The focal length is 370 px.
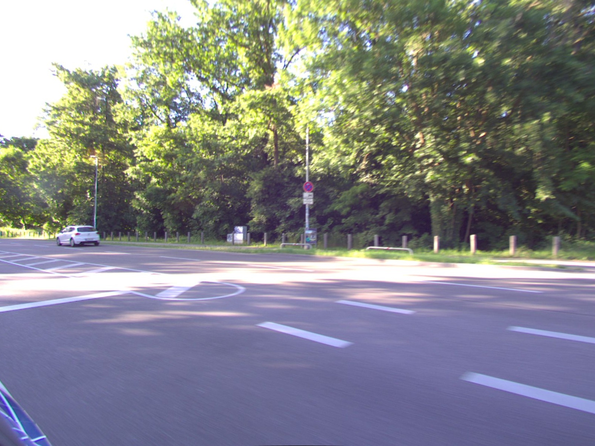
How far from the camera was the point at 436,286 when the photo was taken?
8472 millimetres

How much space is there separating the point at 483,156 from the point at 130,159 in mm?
43634

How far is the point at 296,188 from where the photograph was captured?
2504cm

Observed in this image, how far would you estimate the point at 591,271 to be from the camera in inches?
423

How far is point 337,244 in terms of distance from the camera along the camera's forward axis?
22.1m

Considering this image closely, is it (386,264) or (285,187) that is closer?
(386,264)

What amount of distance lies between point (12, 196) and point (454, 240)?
59594mm

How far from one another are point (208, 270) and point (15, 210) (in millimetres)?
58575

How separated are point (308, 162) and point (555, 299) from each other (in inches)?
786

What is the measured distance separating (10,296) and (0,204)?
188 feet

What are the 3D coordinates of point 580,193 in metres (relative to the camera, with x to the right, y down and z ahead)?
(15.52, -1.58, 20.11)

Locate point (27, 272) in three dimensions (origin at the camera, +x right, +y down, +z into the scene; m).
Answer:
(-9.09, 1.61, 12.63)

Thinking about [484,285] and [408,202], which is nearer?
[484,285]

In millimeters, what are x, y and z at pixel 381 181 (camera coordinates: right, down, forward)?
(4781, -2275, 20970)

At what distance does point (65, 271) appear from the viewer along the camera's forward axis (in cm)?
1250

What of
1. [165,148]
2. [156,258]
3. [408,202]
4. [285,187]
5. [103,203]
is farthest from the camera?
[103,203]

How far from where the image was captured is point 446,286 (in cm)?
841

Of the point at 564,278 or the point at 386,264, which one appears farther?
the point at 386,264

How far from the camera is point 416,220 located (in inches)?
875

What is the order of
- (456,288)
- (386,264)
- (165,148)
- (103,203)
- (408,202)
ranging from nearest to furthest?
(456,288), (386,264), (408,202), (165,148), (103,203)

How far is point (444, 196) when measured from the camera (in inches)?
753

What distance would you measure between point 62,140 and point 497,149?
1655 inches

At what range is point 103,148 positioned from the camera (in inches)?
1671
